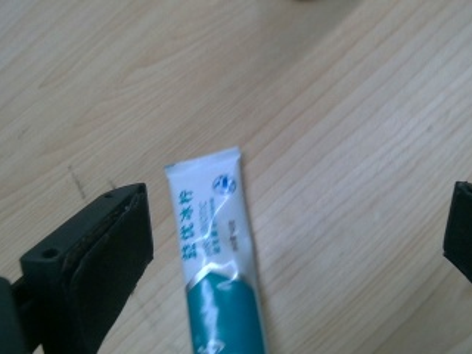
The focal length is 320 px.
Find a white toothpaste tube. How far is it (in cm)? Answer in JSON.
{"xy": [204, 177], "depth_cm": 17.7}
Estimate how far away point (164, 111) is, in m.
0.213
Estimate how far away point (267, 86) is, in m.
0.199
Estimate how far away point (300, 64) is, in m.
0.197
